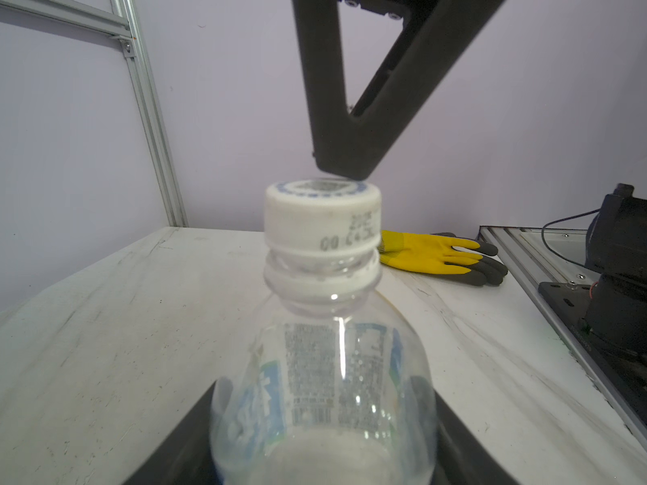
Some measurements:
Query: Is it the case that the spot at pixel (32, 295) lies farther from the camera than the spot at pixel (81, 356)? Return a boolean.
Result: true
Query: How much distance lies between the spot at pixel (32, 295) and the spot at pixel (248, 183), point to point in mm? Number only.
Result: 411
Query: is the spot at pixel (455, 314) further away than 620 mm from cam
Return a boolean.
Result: false
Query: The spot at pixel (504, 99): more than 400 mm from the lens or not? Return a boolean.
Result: true
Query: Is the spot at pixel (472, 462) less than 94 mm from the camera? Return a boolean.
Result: true
